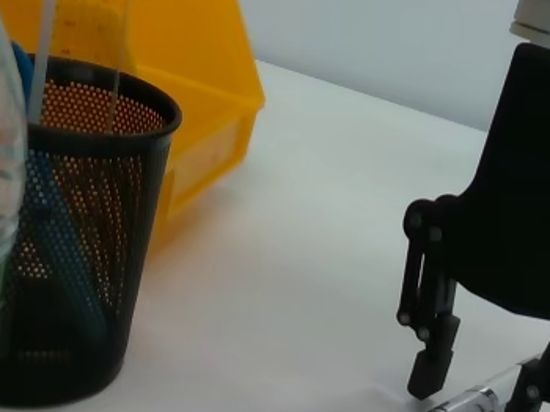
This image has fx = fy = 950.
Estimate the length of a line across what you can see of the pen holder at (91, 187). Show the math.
Physical size ≈ 12.4 cm
Edges: (38, 404), (115, 75)
Size in the image = √((115 − 38)² + (404 − 75)²) = 338 px
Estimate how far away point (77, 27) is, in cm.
39.1
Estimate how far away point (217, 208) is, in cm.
53.2
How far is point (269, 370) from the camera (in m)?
0.390
